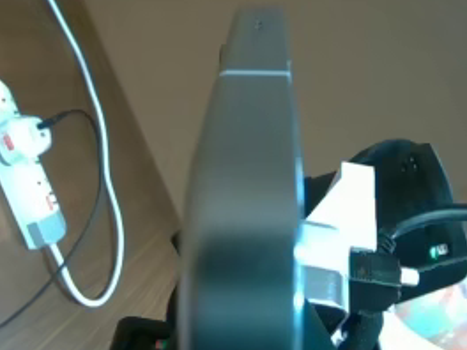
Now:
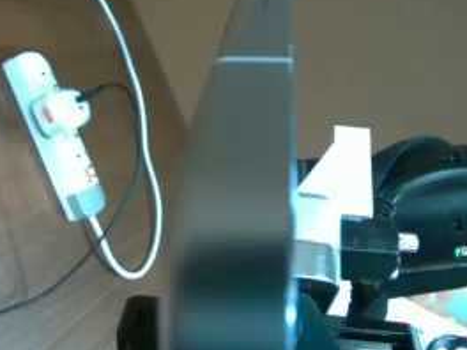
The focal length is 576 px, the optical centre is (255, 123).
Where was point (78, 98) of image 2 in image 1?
[40, 124]
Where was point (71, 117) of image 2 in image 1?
[32, 144]
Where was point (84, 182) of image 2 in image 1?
[44, 210]
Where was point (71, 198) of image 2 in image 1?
[32, 226]
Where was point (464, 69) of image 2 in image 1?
[419, 94]
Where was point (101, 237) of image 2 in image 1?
[62, 265]
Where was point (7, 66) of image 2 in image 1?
out of view
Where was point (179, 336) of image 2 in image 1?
on the gripper
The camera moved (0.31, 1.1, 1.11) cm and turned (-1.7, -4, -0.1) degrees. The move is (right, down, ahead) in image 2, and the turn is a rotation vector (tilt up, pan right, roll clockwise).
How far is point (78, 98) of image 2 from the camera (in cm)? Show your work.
Match in image 1: (40, 124)
Lens distortion: small
Without the rotation = (40, 124) rotated by (1.7, 4, 0.1) degrees = (85, 107)
Shift in y = 107 - 98 = 9 px, too small to triangulate
Depth by eye ≈ 66.3 cm
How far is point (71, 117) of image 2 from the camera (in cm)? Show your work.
Match in image 1: (32, 144)
Lens distortion: small
Without the rotation = (32, 144) rotated by (1.7, 4, 0.1) degrees = (77, 126)
Shift in y = 126 - 117 = 9 px, too small to triangulate
Depth by eye ≈ 64.8 cm
